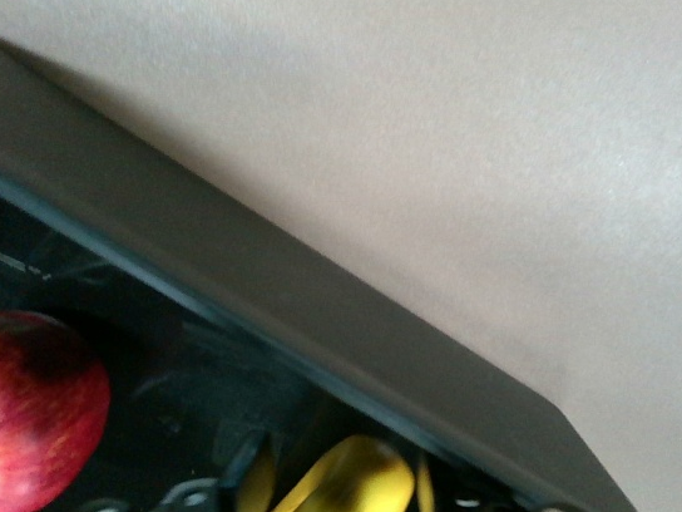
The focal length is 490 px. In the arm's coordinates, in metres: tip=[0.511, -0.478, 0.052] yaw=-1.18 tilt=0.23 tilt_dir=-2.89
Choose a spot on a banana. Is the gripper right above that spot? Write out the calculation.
Banana: pixel (351, 498)
Spot straight below the gripper: (346, 451)
Gap right in the picture ≈ 0.003 m
Gap up in the picture ≈ -0.010 m
Picture right, in the arm's axes = (cos(yaw), sin(yaw)) = (cos(-1.18), sin(-1.18)) = (0.381, -0.925)
Picture up, in the arm's axes = (-sin(yaw), cos(yaw)) = (0.925, 0.381)
Move = gap right * picture right + gap up * picture up = 0.003 * (0.381, -0.925) + (-0.010) * (0.925, 0.381) = (-0.008, -0.007) m
Target = tip + move = (0.511, -0.478) + (-0.008, -0.007) = (0.503, -0.485) m
Distance to move = sqrt((-0.008)^2 + (-0.007)^2) = 0.011 m
Lined up (within 0.02 m)? 0.011 < 0.02, so yes
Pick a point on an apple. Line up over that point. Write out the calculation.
Apple: pixel (39, 392)
Spot straight below the gripper: (346, 451)
Gap right in the picture ≈ -0.103 m
Gap up in the picture ≈ 0.029 m
Picture right, in the arm's axes = (cos(yaw), sin(yaw)) = (cos(-1.18), sin(-1.18)) = (0.381, -0.925)
Picture up, in the arm's axes = (-sin(yaw), cos(yaw)) = (0.925, 0.381)
Move = gap right * picture right + gap up * picture up = -0.103 * (0.381, -0.925) + 0.029 * (0.925, 0.381) = (-0.012, 0.106) m
Target = tip + move = (0.511, -0.478) + (-0.012, 0.106) = (0.499, -0.372) m
Distance to move = sqrt((-0.012)^2 + 0.106^2) = 0.107 m
Lined up to begin with (within 0.02 m)? 0.107 >= 0.02, so no
